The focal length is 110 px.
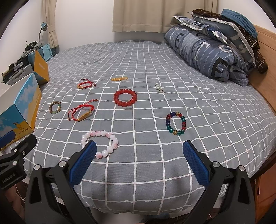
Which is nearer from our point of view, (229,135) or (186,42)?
(229,135)

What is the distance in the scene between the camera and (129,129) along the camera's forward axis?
0.226 m

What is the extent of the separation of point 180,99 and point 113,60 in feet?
1.776

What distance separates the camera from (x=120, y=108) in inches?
10.88

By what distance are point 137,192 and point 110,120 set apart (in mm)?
168

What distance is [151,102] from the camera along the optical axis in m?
0.299

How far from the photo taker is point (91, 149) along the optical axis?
0.093 meters

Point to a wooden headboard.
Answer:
(264, 43)

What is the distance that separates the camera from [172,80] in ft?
1.314

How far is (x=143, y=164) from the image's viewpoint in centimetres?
16.6

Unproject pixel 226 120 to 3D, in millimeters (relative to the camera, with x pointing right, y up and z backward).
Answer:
(256, -26, -241)

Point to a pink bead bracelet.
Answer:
(100, 144)

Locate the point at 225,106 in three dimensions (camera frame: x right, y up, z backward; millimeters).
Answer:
(298, 20, -285)

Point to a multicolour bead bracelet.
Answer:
(176, 125)

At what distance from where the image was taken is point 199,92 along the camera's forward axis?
339mm

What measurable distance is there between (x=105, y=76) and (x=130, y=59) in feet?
1.063

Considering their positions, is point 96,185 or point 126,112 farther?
point 126,112

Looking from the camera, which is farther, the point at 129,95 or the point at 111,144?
the point at 129,95

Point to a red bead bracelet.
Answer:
[125, 98]

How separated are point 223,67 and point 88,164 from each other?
1.994 ft

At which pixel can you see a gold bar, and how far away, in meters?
[85, 116], 0.239 meters

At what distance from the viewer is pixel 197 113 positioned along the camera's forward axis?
0.883 ft
